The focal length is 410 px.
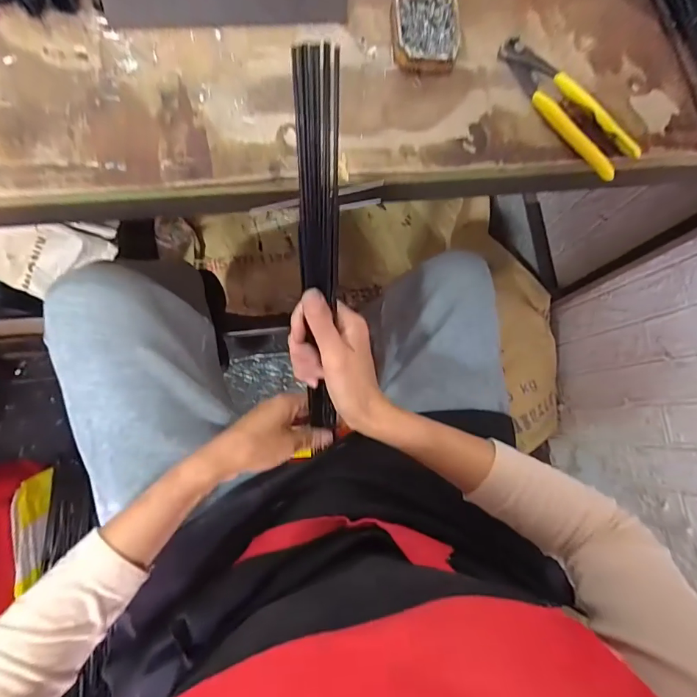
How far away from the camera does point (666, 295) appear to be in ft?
2.273

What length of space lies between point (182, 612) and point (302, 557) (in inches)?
4.48

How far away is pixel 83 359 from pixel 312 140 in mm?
276

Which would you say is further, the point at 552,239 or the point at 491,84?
the point at 552,239

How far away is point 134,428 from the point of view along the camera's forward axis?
38.0cm

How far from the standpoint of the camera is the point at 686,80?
1.351 feet

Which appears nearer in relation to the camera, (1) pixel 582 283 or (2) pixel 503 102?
(2) pixel 503 102

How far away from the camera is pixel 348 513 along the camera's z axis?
451mm

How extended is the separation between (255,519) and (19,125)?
403mm

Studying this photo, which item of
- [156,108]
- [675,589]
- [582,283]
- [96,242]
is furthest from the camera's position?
[582,283]

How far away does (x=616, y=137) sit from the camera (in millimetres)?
388

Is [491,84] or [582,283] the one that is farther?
[582,283]

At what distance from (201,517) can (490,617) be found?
0.942 ft

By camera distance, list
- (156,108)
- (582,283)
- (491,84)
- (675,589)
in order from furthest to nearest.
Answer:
(582,283) > (491,84) > (156,108) > (675,589)

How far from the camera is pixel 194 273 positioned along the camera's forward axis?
2.461 feet

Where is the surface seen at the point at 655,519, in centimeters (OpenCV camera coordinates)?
(56.6, 31.5, 76.2)

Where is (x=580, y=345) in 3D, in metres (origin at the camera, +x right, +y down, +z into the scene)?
(0.509, -0.007, 0.909)

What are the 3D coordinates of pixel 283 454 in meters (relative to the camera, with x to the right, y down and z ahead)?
(-0.061, 0.099, 0.387)

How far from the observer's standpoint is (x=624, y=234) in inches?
30.16

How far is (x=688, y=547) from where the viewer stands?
2.317 ft

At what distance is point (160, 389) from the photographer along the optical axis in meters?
0.394

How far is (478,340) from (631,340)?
447 millimetres

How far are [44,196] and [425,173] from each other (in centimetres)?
32.5
